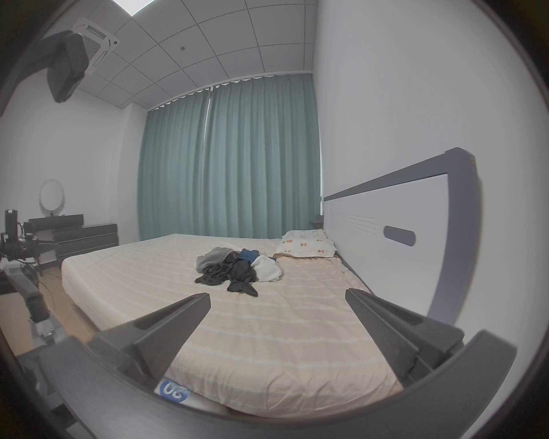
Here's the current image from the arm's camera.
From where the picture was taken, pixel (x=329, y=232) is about 124 cm away.
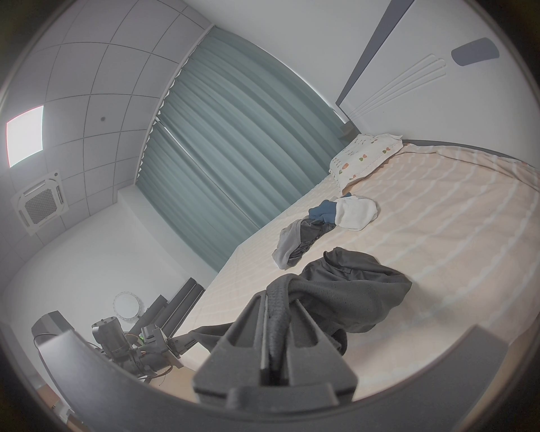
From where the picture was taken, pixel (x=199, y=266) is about 274 cm away.
